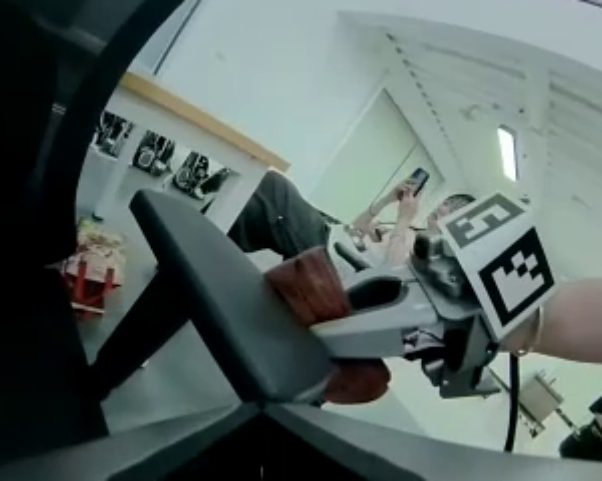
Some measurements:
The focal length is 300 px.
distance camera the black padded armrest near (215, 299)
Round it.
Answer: 0.17 m
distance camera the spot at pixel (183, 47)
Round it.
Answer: 2.23 m
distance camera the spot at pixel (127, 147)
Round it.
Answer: 1.24 m
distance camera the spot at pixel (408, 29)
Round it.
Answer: 2.48 m
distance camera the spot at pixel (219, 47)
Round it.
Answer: 2.38 m
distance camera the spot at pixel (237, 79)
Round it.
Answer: 2.63 m
